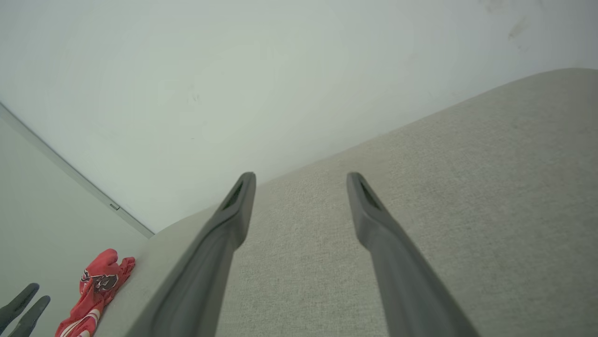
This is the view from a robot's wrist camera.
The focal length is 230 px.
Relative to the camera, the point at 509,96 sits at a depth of thirty-four centimetres.
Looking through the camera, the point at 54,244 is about seventy-four centimetres away.
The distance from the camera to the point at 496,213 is twenty-one centimetres.
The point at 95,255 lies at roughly eighty-three centimetres from the camera.
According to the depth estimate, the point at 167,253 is fifty-one centimetres from the camera.
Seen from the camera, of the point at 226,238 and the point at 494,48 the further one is the point at 494,48.
